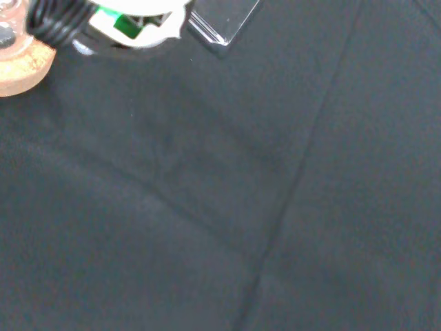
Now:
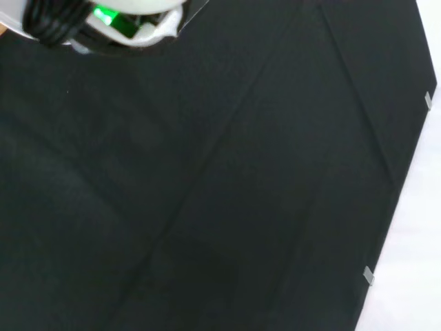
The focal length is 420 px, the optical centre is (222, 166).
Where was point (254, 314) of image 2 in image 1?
out of view
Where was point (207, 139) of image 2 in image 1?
[292, 151]
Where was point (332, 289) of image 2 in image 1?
out of view
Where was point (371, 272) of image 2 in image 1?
out of view
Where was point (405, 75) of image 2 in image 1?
out of view
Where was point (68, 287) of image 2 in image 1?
out of view
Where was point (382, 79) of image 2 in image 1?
out of view
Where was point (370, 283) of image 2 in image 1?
out of view
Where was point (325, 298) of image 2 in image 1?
out of view
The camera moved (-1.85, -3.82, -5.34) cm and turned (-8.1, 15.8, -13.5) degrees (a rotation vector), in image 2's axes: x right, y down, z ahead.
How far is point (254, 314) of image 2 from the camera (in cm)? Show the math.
In image 1: out of view, so can't triangulate
Depth ~ 52.8 cm
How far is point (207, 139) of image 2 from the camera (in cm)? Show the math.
In image 1: (292, 151)
Lens distortion: small
Corrected for the turn = (292, 151) rotated by (8.1, -15.8, 13.5) degrees = (185, 95)
Parallax in y = 95 - 139 = -44 px
Pixels from centre = 95 - 166 = -71 px
Depth = (focal length * move down - pixels from centre * move ahead) / parallax = (420 * (-3.82) - (-71) * (-5.34)) / (-44) = (-1604.4 - 379.14) / (-44) = -1983.54 / (-44) = 45.1 cm
